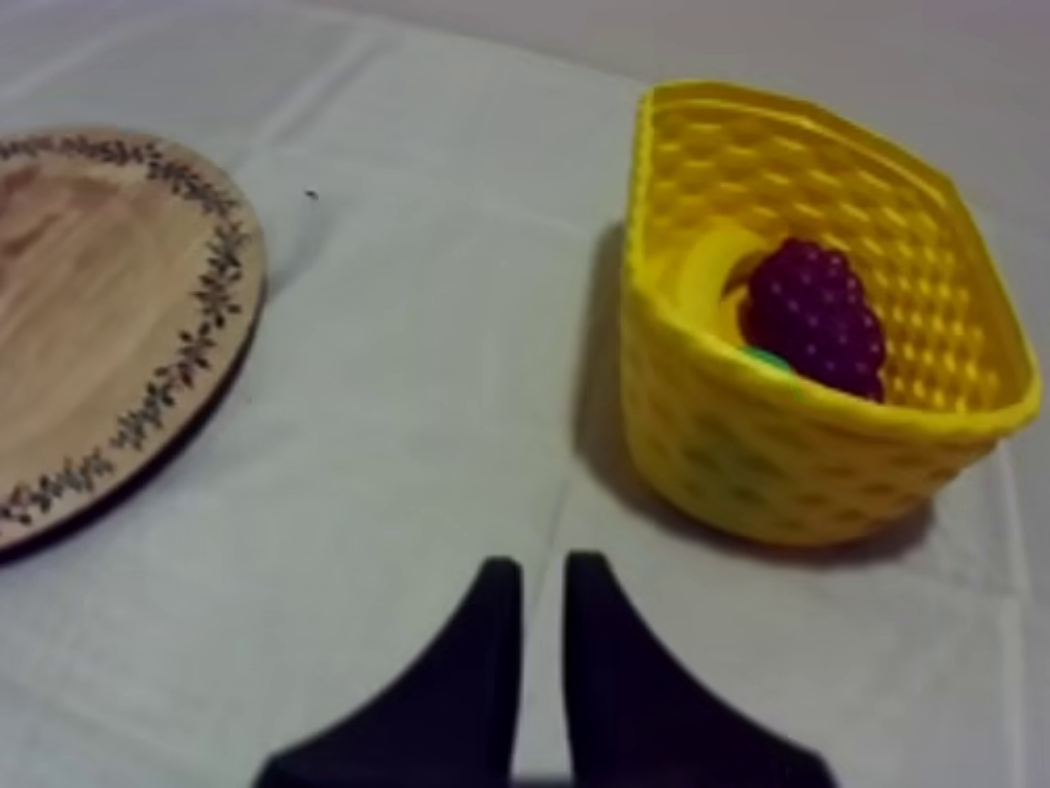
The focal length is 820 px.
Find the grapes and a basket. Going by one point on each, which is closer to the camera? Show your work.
Grapes: pixel (816, 311), depth ≈ 38.7 cm
Basket: pixel (774, 451), depth ≈ 28.1 cm
Compare the depths: 28.1 < 38.7
Closer: basket
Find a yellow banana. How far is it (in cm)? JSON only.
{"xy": [709, 273], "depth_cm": 42.3}
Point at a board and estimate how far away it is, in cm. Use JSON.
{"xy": [15, 315], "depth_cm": 32.6}
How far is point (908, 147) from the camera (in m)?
0.605
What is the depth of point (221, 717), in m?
0.241
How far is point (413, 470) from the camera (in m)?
0.327
